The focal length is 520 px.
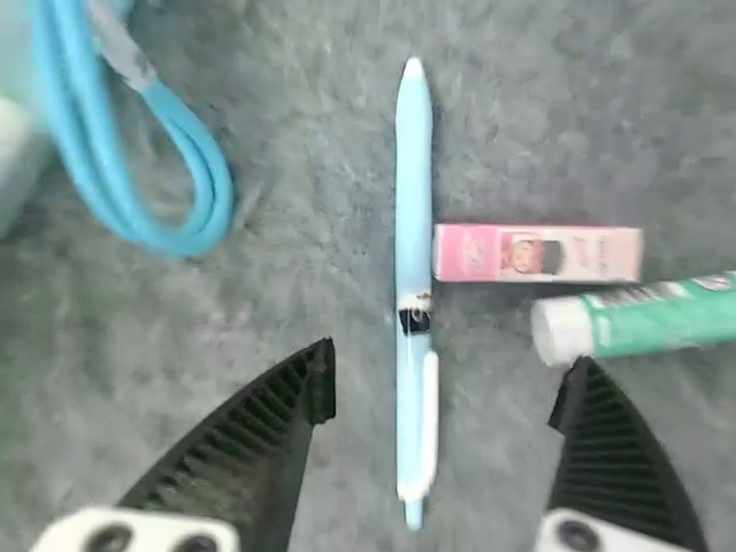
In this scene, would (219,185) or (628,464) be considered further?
(219,185)

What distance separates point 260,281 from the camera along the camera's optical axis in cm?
16.8

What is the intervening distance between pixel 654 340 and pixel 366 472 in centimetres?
10.0

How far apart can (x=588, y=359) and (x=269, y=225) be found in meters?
0.10

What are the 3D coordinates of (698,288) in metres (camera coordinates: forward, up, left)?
(0.160, -0.003, -0.098)

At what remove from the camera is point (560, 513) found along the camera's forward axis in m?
0.08

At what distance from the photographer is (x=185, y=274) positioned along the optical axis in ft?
0.55

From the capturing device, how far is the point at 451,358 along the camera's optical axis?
170 millimetres

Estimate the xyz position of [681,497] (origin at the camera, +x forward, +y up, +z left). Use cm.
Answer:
(8.3, -3.5, -4.9)

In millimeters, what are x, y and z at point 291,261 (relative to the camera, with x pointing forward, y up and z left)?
(168, 5, 28)

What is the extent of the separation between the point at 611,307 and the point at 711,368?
47 millimetres

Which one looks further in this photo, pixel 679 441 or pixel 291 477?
pixel 679 441

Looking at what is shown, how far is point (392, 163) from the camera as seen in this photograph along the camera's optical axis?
165mm

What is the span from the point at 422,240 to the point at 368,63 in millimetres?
58

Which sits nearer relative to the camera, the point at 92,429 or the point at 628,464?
the point at 628,464

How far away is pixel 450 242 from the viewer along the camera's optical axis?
0.503 feet

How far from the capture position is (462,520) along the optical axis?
0.17m

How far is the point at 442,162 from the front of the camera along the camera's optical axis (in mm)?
166

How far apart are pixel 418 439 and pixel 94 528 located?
11.0 cm

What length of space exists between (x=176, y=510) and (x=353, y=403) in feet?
0.31

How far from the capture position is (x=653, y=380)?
17.1 centimetres
